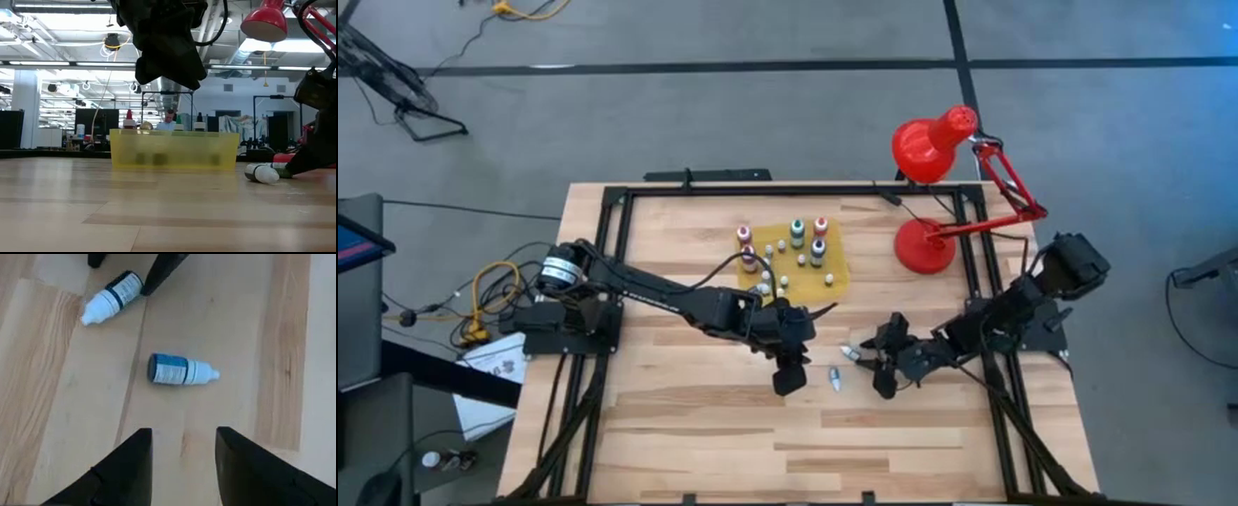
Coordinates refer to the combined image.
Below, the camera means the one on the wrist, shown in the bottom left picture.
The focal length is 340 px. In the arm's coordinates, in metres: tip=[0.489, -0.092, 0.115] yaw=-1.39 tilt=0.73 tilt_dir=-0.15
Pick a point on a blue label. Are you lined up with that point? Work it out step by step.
Blue label: at (179, 368)
Going straight down, the gripper lands at: (122, 473)
Offset right in the image ≈ 0.032 m
Offset up in the image ≈ 0.065 m
Image right, in the arm's axes = (cos(yaw), sin(yaw)) = (cos(-1.39), sin(-1.39)) = (0.180, -0.984)
Image up, in the arm's axes = (-sin(yaw), cos(yaw)) = (0.984, 0.180)
Move = offset right * image right + offset up * image up = 0.032 * (0.180, -0.984) + 0.065 * (0.984, 0.180) = (0.070, -0.020) m
Goal = tip + move = (0.489, -0.092) + (0.070, -0.020) = (0.559, -0.112) m
Length of the move = sqrt(0.070^2 + (-0.020)^2) = 0.073 m
Lined up (within 0.02 m)? 0.073 >= 0.02, so no
